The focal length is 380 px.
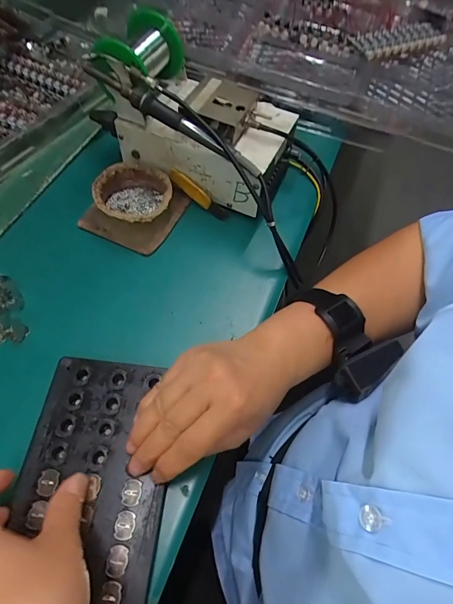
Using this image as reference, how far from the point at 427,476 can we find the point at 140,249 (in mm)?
331

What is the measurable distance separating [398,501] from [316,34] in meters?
0.614

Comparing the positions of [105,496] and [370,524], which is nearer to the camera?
[370,524]

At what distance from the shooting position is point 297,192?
45.5 cm

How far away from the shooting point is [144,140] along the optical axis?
417 mm

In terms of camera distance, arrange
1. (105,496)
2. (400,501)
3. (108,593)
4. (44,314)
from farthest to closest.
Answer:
(44,314) > (105,496) > (108,593) > (400,501)

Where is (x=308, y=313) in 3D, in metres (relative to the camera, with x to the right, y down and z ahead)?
(0.072, 0.010, 0.329)

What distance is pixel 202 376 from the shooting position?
27.0 centimetres

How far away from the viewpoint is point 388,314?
0.337 metres

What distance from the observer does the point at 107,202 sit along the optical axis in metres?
0.440

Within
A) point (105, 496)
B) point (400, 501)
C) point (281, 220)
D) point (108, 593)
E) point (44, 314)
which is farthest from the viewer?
point (281, 220)

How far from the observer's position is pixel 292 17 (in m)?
0.589

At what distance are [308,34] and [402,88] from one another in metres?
0.161

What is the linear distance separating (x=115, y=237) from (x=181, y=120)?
0.461 ft

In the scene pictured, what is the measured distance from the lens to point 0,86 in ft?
1.743

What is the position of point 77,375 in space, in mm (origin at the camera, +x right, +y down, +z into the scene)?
(-129, 64, 327)

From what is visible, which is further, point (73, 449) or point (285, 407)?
point (285, 407)

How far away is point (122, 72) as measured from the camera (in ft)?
1.212

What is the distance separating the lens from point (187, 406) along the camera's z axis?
266mm

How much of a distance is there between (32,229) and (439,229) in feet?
1.350

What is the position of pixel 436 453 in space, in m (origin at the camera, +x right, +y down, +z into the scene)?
(0.097, 0.070, 0.175)

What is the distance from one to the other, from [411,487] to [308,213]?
0.333 m

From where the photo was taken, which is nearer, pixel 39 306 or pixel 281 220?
pixel 39 306
